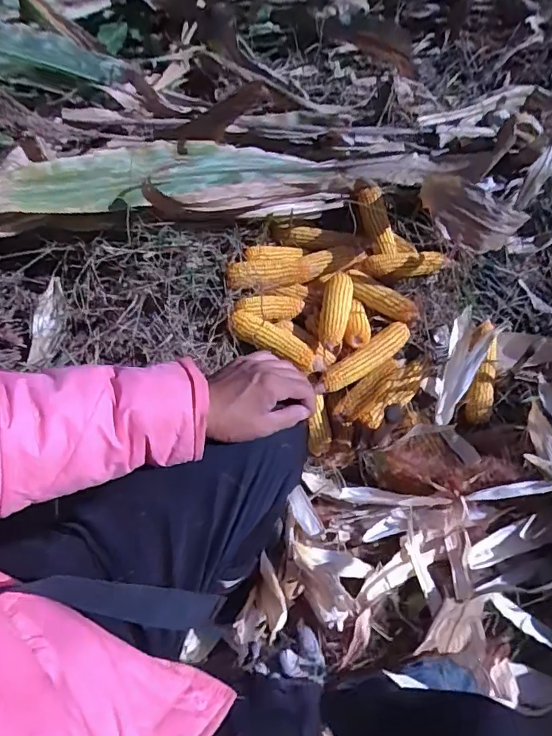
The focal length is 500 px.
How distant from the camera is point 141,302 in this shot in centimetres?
88.6

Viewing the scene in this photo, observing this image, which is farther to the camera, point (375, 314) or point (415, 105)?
point (415, 105)

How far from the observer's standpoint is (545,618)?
2.548 ft

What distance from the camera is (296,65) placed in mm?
1363

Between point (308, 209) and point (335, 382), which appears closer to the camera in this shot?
point (335, 382)

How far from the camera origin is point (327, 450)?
906 millimetres

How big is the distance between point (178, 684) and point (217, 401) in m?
0.213

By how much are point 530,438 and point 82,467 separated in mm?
707

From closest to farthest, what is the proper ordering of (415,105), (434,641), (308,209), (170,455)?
(170,455)
(434,641)
(308,209)
(415,105)

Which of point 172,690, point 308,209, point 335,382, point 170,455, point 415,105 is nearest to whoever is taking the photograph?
point 172,690

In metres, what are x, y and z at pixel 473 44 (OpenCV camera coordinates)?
(0.587, -0.960, 1.497)

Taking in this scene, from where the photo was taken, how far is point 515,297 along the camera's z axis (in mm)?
1107

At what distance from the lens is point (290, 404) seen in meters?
0.478

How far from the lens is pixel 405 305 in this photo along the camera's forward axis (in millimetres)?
980

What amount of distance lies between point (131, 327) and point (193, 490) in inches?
21.21

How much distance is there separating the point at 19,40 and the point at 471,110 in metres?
0.980

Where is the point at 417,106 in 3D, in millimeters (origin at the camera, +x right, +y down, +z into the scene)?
(360, -665, 1285)

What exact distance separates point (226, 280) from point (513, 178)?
716 mm

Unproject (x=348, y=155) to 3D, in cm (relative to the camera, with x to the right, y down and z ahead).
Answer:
(16.2, -48.0, 113.7)

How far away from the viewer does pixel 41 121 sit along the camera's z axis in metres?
0.914

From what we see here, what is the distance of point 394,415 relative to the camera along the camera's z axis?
83.0cm

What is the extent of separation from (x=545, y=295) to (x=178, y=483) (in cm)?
102.0

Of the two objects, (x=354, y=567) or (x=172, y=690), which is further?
(x=354, y=567)
